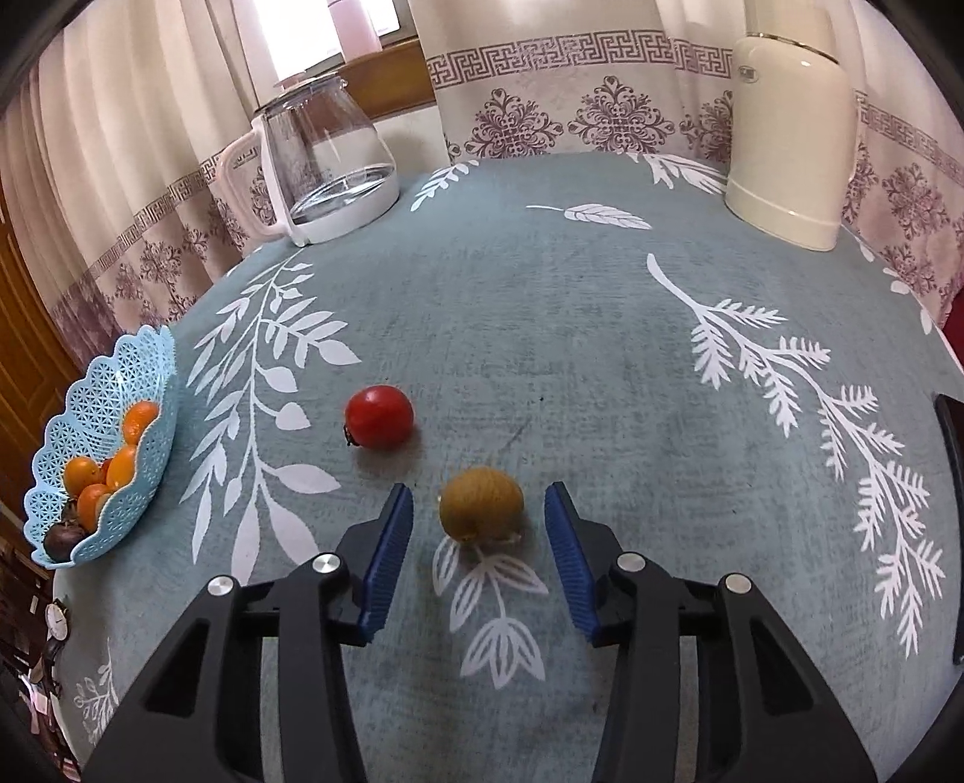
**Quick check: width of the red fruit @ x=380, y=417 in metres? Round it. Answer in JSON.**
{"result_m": 0.03}

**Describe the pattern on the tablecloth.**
It has white leaves and leafy branches scattered over a grey-green background.

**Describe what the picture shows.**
A two-fingered gripper reaches toward a round brown fruit on a table, with a red fruit nearby, a blue basket of fruit on the left, and a glass kettle and a cream-coloured jug at the back in front of patterned curtains.

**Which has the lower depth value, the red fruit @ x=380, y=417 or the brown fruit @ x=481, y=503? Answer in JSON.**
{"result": "brown fruit"}

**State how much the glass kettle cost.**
Can't tell from the photo.

